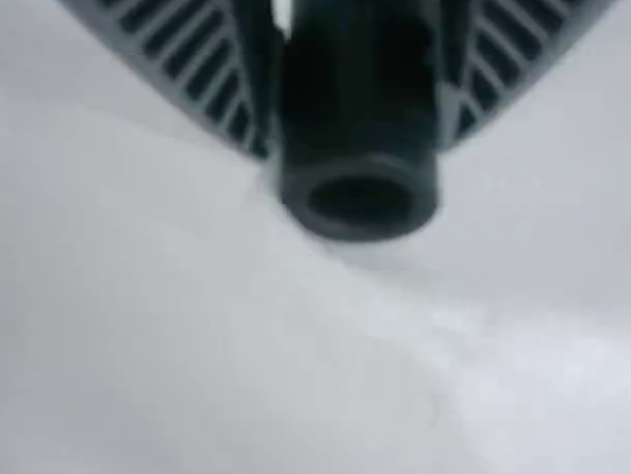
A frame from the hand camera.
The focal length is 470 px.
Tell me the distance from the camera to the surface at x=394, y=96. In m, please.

0.076 m

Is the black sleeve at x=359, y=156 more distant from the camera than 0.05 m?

yes

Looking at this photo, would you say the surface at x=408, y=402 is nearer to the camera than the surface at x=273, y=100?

no

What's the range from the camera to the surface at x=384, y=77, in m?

0.077 m

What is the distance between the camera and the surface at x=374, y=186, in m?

0.090 m

